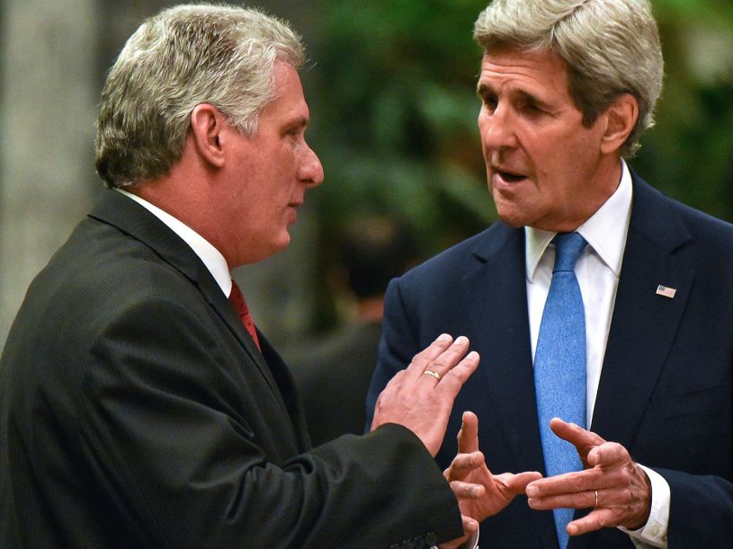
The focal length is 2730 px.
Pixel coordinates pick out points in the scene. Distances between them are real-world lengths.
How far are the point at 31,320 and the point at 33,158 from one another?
24.2 feet

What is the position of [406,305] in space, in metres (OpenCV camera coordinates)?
(0.09, 0.07, 6.37)

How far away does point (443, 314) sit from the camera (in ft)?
20.5

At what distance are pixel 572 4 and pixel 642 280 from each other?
63 cm

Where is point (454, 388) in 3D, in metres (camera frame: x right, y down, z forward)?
(0.18, 0.23, 5.47)

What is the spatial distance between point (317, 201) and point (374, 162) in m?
0.59

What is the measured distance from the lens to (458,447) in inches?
231

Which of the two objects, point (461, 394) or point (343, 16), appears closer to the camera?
point (461, 394)

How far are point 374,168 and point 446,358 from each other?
1208cm

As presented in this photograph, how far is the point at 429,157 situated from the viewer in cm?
1900

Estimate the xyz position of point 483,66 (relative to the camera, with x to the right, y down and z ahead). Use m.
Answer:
(0.26, -0.47, 6.18)

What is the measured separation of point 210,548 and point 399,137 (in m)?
13.6

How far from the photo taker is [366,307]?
10.1 meters

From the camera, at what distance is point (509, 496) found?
5.59 meters

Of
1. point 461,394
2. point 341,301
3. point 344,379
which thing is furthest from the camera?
point 341,301

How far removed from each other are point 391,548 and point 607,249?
3.98 ft

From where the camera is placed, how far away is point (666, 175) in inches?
646

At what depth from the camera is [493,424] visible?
19.5ft

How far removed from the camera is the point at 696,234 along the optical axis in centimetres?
612

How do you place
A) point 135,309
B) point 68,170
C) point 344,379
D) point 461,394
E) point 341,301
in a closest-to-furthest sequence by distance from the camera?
1. point 135,309
2. point 461,394
3. point 344,379
4. point 68,170
5. point 341,301

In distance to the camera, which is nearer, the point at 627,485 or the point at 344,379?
the point at 627,485

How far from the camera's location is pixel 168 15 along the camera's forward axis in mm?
5823

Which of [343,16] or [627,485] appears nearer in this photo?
[627,485]
